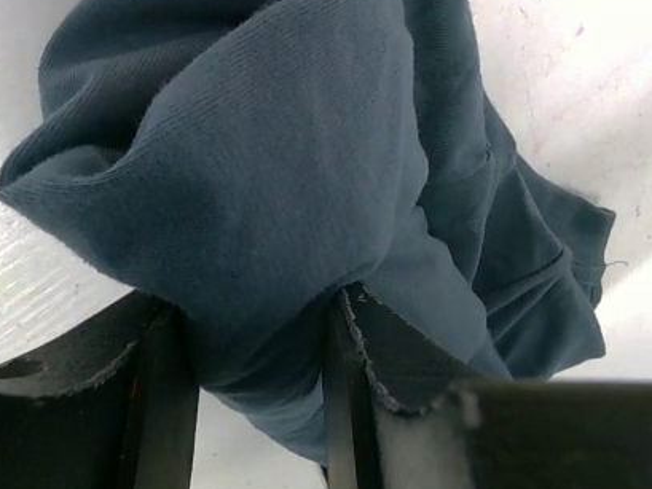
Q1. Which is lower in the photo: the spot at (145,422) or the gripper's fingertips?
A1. the spot at (145,422)

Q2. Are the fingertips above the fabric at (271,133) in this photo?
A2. no

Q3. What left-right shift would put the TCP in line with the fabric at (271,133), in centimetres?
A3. 0.2cm right

